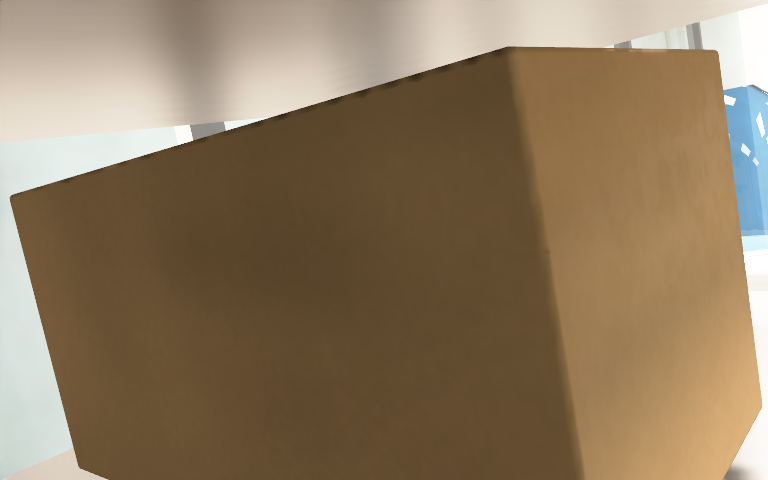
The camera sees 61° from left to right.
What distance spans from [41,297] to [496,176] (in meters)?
0.591

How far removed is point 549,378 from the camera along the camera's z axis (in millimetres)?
314

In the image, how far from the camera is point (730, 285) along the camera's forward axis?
528 millimetres

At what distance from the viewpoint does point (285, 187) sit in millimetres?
410

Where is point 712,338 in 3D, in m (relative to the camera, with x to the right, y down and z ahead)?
(0.244, 0.073, 0.483)

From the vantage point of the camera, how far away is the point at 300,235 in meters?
0.410

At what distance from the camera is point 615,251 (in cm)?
36.1

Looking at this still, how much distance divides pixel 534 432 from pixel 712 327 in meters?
0.234

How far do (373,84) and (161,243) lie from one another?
1.885 feet

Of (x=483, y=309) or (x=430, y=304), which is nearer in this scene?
(x=483, y=309)

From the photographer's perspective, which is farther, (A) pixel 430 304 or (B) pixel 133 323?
(B) pixel 133 323

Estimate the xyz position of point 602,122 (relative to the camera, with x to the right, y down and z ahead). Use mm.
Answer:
(120, -65, 359)

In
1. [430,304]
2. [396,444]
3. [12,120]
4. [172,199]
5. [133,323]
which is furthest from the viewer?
[12,120]

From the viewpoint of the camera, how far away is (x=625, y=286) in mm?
368

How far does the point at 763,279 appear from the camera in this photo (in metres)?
1.866

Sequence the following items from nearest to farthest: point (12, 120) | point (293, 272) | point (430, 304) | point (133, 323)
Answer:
point (430, 304) → point (293, 272) → point (133, 323) → point (12, 120)

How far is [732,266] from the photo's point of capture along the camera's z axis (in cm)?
53.6

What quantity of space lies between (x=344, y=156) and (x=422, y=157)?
5.5 cm

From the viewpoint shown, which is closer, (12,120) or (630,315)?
(630,315)

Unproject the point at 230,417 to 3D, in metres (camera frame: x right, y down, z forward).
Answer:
(-0.120, 0.139, 0.510)

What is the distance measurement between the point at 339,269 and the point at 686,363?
24.3 cm

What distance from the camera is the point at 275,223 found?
0.424 meters

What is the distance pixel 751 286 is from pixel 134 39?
1.908 metres
